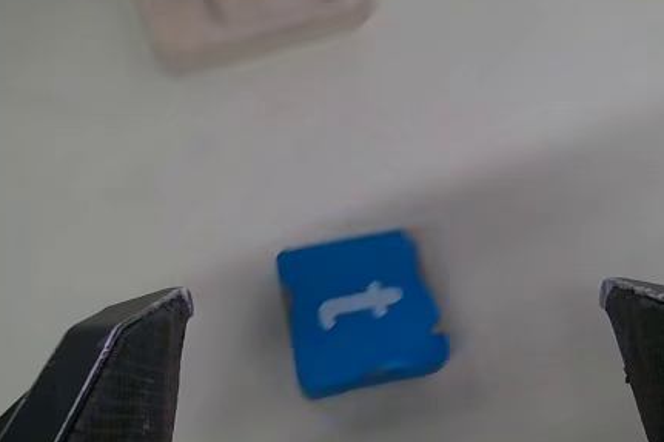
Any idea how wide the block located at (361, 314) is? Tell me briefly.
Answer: It measures about 3.0 cm.
